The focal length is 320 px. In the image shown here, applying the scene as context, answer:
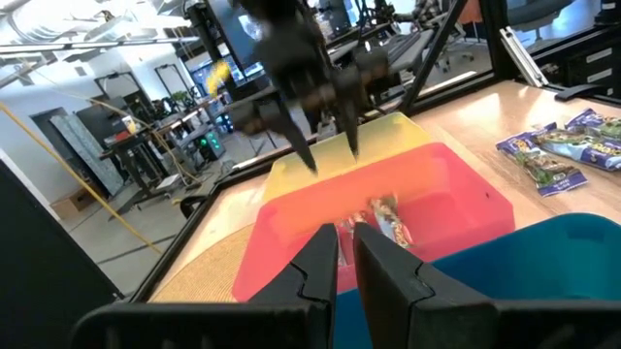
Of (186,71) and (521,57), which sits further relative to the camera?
(186,71)

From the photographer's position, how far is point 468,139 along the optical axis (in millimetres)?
528

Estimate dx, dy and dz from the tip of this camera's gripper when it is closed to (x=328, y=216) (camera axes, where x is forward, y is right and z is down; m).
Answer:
(0.350, 0.012, 0.038)

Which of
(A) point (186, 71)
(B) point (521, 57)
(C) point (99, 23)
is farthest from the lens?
(A) point (186, 71)

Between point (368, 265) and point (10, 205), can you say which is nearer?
point (368, 265)

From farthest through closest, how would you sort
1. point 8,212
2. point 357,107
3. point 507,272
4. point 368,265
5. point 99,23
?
point 99,23 → point 8,212 → point 357,107 → point 507,272 → point 368,265

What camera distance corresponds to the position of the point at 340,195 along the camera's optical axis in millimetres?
444

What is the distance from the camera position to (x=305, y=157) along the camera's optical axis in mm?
344

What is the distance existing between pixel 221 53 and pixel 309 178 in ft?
2.964

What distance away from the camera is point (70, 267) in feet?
6.886

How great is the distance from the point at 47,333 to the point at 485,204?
247.9cm

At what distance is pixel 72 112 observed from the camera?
179.96 inches

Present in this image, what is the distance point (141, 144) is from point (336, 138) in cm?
442.5

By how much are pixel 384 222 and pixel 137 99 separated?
505.5cm

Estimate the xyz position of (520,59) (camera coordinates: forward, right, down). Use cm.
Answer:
(61.9, 41.3, -23.6)

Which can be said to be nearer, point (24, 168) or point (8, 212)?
point (8, 212)

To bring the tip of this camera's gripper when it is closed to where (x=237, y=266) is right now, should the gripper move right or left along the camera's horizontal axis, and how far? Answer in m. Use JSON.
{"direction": "left", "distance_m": 0.126}

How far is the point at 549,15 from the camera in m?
2.952

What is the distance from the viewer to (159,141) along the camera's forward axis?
4154 mm

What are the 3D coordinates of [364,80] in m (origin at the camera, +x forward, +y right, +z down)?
(0.317, 0.052, -0.098)

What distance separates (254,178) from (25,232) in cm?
197.5

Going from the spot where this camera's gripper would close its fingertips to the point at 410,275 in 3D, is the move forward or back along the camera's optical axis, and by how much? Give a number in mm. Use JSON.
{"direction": "back", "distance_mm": 42}

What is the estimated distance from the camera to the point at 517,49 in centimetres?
62.4

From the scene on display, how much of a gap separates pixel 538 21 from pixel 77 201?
6.475 meters

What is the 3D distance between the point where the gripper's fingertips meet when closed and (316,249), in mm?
28

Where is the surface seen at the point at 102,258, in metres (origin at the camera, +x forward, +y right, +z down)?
(3.267, -2.214, 0.847)

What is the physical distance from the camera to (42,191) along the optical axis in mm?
4510
